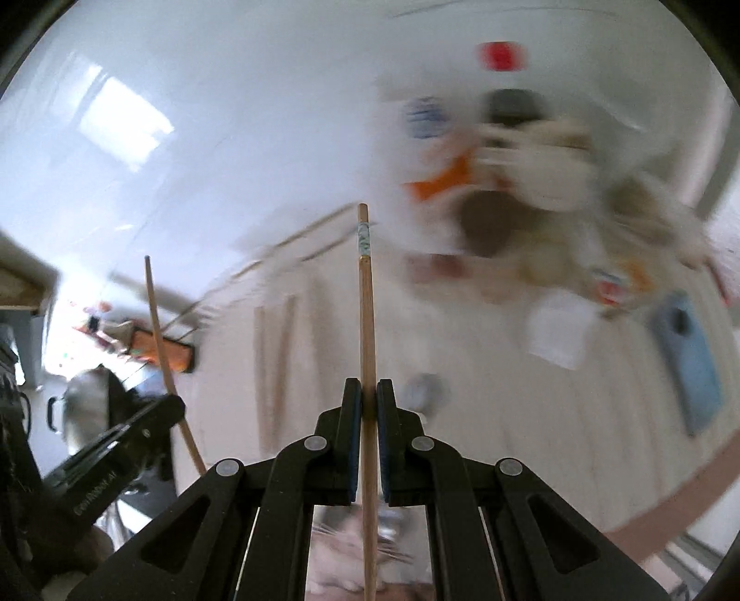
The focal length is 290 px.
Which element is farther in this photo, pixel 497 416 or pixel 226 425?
pixel 226 425

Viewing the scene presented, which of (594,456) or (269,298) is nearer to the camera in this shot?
(594,456)

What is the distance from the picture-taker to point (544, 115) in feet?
0.491

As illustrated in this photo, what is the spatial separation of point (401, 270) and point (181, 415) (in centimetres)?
28.3

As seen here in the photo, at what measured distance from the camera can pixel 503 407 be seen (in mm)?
245

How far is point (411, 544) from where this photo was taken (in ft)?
0.742

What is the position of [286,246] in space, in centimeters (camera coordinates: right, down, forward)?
(-12.3, -9.7, 38.7)

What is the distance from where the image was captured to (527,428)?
22.7 centimetres

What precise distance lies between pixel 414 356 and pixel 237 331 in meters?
0.311

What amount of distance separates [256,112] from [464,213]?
0.220 metres

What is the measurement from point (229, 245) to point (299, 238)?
10.3 cm

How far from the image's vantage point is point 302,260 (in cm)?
40.9

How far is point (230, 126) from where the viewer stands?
0.699 feet

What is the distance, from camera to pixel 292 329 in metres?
0.391

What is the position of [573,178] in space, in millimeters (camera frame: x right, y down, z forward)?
(128, -87, 133)

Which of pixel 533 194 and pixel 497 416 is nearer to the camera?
pixel 533 194

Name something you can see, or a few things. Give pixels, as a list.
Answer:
- blue phone (689, 361)

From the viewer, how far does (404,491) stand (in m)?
0.064
